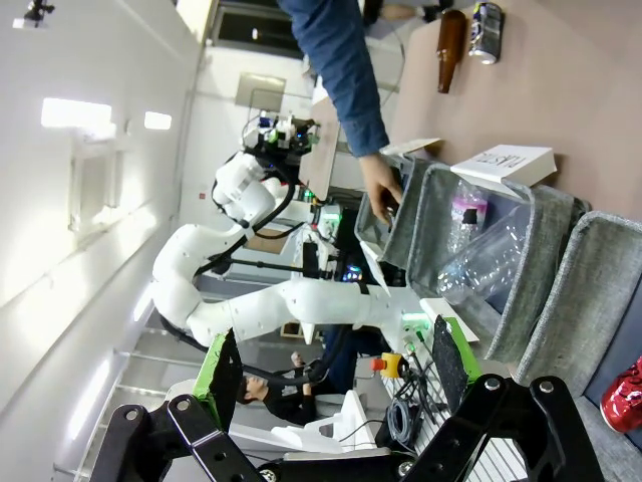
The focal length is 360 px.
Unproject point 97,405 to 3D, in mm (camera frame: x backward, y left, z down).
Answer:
(-3230, 2457, 1729)

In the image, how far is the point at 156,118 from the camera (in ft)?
12.637

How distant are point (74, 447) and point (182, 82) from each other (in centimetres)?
458.1

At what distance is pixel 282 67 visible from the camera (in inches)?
198.13

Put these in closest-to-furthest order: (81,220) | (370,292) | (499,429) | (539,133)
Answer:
1. (499,429)
2. (539,133)
3. (370,292)
4. (81,220)

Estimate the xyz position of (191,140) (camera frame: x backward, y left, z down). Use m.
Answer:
(-5.210, 1.996, -1.650)

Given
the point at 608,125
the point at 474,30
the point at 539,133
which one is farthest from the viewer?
the point at 474,30

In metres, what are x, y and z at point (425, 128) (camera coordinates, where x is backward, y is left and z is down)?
(-0.820, -0.250, -0.286)

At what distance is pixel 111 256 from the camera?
3353 mm

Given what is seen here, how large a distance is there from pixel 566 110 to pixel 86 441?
4317mm

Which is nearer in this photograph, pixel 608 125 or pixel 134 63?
pixel 608 125

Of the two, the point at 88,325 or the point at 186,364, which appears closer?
the point at 88,325

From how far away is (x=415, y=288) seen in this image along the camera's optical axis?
2.051 ft

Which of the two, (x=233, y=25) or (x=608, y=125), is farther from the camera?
(x=233, y=25)

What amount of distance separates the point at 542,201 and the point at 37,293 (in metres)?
2.872

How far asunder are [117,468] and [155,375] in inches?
183.10

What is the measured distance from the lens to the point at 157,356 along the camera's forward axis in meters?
4.215

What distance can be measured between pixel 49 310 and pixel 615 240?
3.119m

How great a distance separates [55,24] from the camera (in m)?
1.565

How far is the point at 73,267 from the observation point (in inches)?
101.30

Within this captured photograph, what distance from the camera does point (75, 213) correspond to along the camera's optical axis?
96.00 inches

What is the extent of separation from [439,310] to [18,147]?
237.6 centimetres

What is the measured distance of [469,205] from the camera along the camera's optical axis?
0.544 meters
